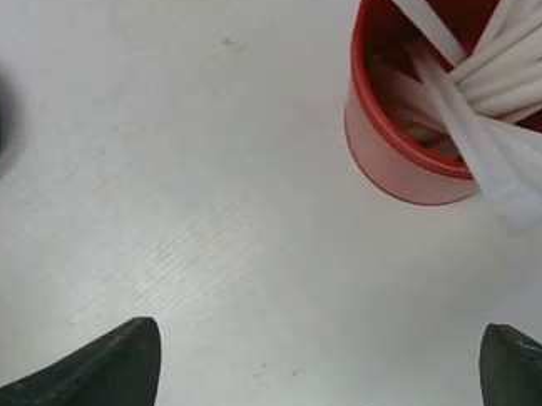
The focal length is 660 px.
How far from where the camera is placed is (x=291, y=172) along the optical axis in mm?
408

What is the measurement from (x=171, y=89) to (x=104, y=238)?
0.10 metres

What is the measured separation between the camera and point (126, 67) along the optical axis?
42.2 centimetres

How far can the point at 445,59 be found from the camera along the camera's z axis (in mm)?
316

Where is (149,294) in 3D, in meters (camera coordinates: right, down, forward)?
(-0.074, 0.057, 0.408)

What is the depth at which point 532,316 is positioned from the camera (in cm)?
38.9

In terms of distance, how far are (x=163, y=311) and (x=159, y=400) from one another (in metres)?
0.05

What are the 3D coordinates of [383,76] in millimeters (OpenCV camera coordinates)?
(58, -64, 338)

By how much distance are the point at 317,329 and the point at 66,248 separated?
0.16 meters

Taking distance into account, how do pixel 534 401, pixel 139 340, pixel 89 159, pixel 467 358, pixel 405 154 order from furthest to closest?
pixel 89 159 > pixel 467 358 > pixel 405 154 > pixel 139 340 > pixel 534 401

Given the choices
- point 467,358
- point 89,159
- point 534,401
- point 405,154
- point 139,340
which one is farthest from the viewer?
point 89,159

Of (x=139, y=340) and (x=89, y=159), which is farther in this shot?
(x=89, y=159)

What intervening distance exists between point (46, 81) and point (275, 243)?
0.569ft

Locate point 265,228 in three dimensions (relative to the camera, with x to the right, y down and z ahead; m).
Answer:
(-0.003, 0.016, 0.406)

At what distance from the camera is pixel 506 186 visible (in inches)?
8.38

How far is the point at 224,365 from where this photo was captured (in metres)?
0.40

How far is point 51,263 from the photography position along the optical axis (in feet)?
1.36

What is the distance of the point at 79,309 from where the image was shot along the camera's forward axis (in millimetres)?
410

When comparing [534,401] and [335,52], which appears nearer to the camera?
[534,401]

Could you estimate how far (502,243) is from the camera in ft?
1.29

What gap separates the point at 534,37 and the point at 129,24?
250 mm

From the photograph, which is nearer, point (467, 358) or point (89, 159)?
point (467, 358)

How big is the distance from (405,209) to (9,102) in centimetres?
25.3
